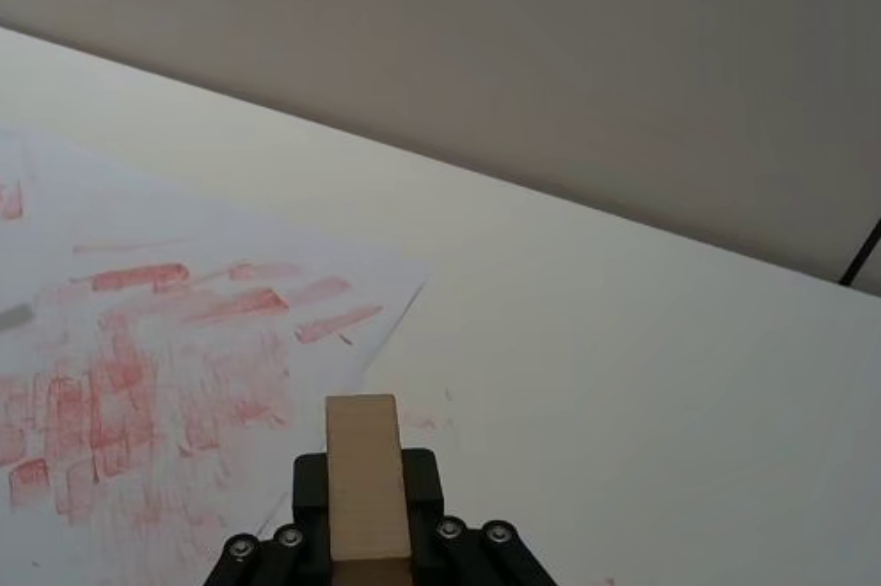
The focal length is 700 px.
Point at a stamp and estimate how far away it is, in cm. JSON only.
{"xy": [366, 503], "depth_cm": 15.1}
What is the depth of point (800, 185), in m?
0.337
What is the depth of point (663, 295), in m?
0.317
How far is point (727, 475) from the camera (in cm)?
24.8
